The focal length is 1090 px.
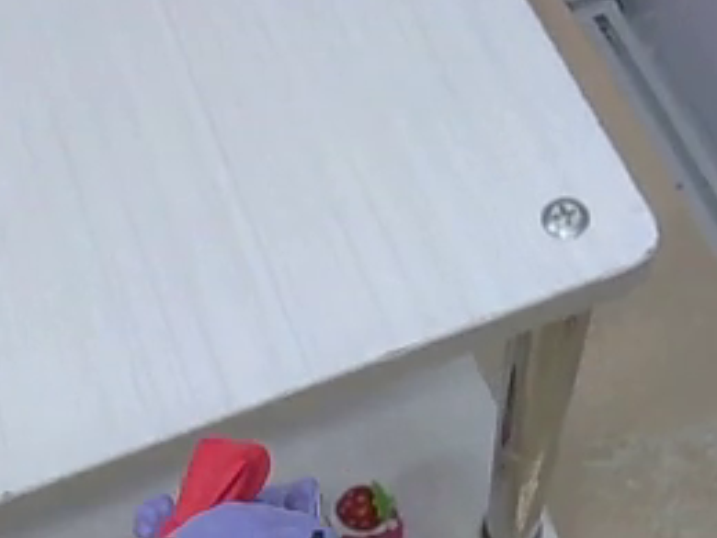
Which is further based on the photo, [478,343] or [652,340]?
[652,340]

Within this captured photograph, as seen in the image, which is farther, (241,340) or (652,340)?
(652,340)

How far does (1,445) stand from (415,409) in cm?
32.6

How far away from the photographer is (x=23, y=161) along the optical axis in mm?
313

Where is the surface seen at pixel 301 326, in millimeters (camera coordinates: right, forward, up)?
(-15, 278, -15)

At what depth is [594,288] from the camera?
0.925ft

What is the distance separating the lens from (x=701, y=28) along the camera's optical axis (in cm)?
73.6

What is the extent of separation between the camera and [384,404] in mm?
572

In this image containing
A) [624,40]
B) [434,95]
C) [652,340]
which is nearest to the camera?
[434,95]

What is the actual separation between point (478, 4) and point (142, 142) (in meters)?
0.10

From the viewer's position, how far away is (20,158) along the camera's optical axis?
31.4 centimetres

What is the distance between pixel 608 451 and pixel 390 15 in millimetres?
365

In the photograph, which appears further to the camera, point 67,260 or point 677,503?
point 677,503

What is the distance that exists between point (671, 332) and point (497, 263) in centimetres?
40.3

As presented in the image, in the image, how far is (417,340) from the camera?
27.3cm

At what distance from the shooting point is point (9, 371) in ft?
0.92

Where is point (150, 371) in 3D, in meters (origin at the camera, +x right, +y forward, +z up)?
(-0.054, 0.275, -0.026)

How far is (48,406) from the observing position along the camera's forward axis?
0.894ft

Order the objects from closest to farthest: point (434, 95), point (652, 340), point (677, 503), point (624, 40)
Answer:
point (434, 95), point (677, 503), point (652, 340), point (624, 40)

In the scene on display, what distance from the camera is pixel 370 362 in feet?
0.89

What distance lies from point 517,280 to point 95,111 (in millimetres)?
132

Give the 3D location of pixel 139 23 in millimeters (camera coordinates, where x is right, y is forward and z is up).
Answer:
(-66, 336, 73)
